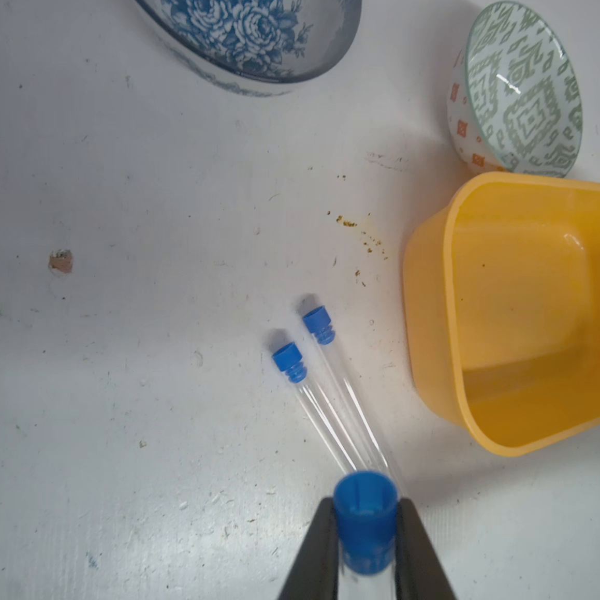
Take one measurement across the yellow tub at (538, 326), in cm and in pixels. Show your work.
Actual size ≈ 17.5 cm
Edge pixels: (526, 175), (547, 445)
Apparent size = √((547 − 526)² + (445 − 175)²) = 271 px
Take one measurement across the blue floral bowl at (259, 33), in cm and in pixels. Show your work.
Actual size ≈ 9.7 cm
Edge pixels: (160, 37), (353, 37)
Apparent size = 353 − 160 = 193 px
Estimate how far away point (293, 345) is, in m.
0.214
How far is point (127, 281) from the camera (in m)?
0.185
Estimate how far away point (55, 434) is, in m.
0.169
